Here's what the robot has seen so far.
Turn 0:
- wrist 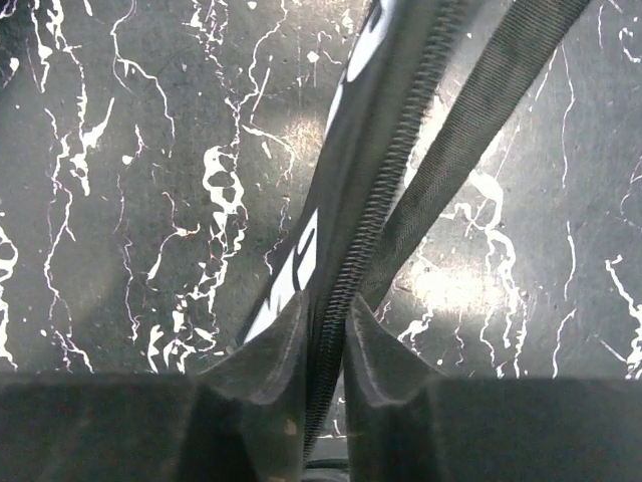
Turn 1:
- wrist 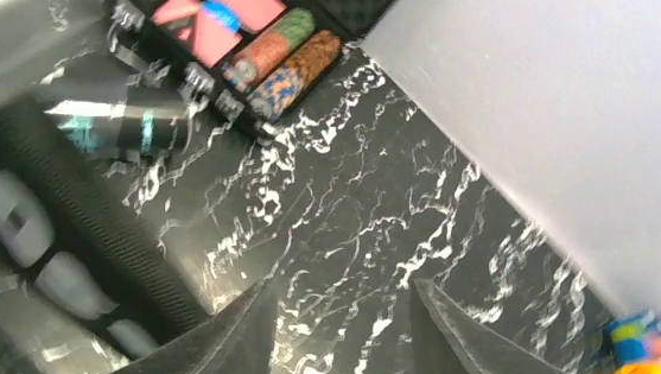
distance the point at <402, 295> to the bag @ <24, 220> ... 0.453m
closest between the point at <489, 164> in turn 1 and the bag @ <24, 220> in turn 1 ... The bag @ <24, 220> in turn 1
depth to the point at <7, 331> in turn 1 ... 0.401m
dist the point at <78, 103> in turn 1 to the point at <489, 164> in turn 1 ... 0.586m
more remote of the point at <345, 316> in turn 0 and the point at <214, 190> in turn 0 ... The point at <214, 190> in turn 0
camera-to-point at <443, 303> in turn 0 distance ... 0.290m
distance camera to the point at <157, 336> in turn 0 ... 0.297m
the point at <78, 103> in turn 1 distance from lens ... 0.450m
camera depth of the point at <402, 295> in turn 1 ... 0.611m
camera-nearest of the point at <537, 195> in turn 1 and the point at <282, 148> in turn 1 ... The point at <282, 148> in turn 1
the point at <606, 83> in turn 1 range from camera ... 0.654m
